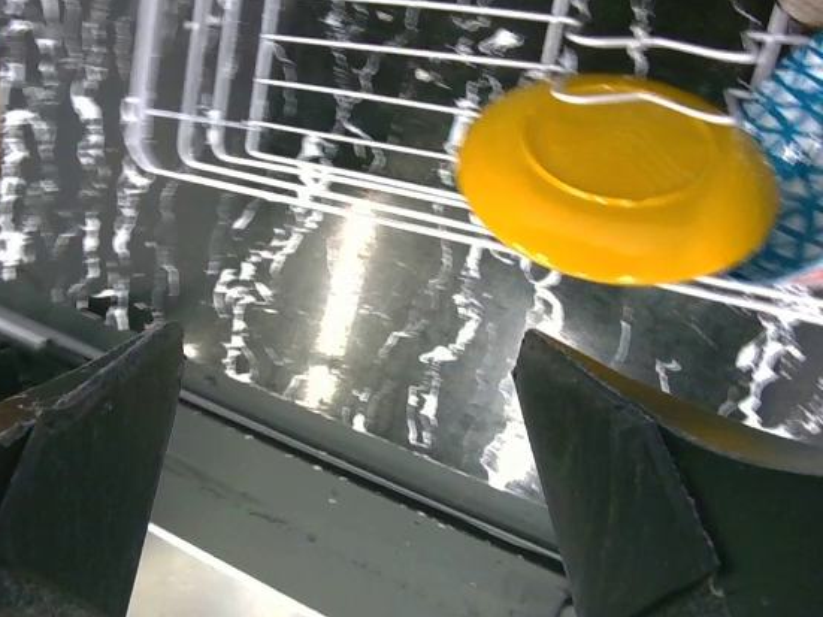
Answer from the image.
Input: After a left-right mirror of this image, would the part of the dish rack @ (223, 126) sit in the right or left half?
Output: right
Input: The light blue cup should sit in the middle of the final image. Adding canvas is not allowed, only trimming: which side, right or left?
Output: left
Input: If the light blue cup were knocked straight sideways toward the farther of the photo's left and right edges, which edge would it head for, right or left?
Output: left
